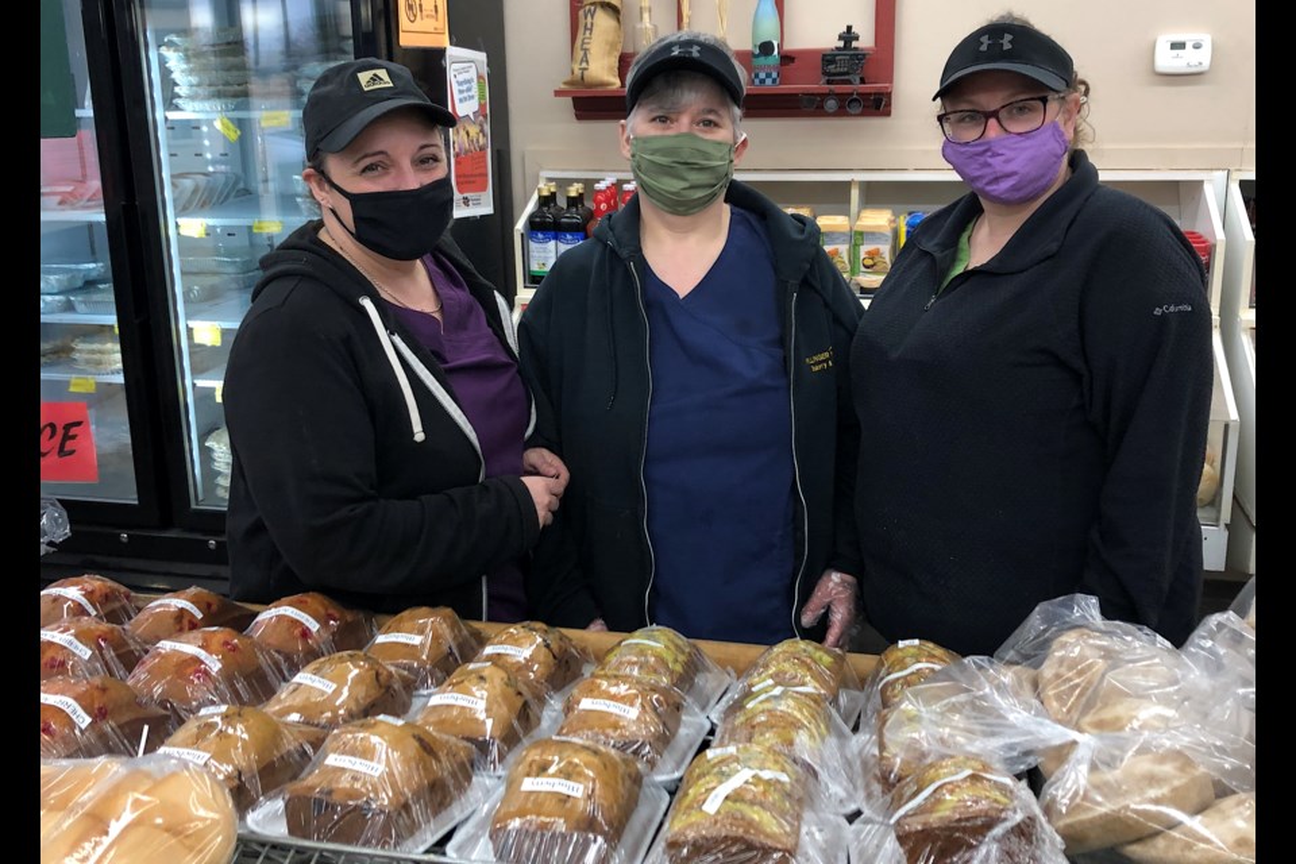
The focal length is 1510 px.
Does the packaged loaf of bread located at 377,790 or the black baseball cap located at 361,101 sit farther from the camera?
The black baseball cap

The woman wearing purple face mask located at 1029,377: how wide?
Around 0.50 metres

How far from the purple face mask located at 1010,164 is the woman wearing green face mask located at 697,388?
Around 0.55 metres

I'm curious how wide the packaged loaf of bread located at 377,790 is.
Around 0.14 metres

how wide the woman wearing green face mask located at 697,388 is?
Around 0.47 metres

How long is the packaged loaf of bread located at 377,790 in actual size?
Around 0.24 metres

